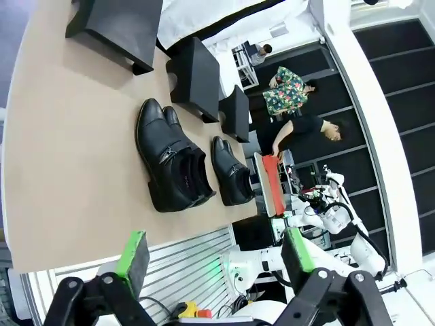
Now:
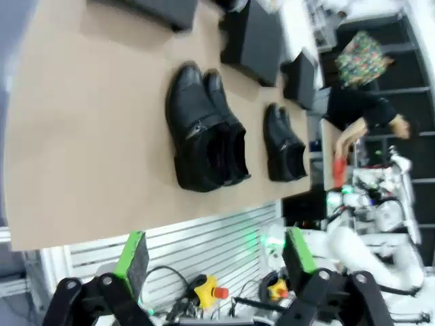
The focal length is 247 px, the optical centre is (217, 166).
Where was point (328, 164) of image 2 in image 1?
[267, 193]
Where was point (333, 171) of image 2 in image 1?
[273, 199]
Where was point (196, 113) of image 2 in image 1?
[164, 141]
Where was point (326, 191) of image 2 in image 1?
[270, 218]
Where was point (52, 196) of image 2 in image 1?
[51, 217]
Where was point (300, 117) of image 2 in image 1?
[238, 150]
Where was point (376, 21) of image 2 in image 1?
[294, 54]
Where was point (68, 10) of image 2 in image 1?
[53, 45]
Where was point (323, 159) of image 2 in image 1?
[262, 190]
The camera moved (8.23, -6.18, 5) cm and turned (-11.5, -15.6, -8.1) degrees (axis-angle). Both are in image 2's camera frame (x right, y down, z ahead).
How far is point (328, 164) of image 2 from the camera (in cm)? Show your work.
Same point in image 1: (267, 193)
Lens distortion: too large to triangulate
Depth ≈ 202.0 cm
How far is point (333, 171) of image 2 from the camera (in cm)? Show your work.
Same point in image 1: (273, 199)
Lens distortion: too large to triangulate
Depth ≈ 217.1 cm
